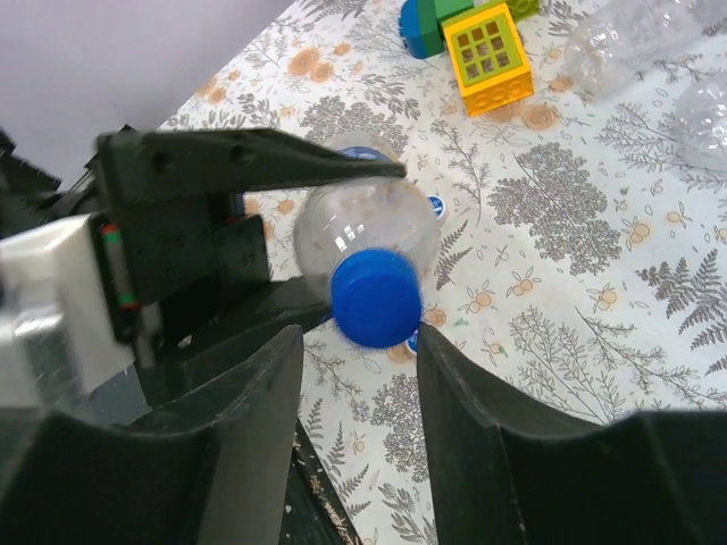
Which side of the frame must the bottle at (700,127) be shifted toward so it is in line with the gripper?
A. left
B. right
A
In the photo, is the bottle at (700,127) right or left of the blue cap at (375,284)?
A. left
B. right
B
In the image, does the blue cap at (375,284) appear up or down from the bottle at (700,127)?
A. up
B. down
B
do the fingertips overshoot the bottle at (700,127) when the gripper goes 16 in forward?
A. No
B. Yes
B
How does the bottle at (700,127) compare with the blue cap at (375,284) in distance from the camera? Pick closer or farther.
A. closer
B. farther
B
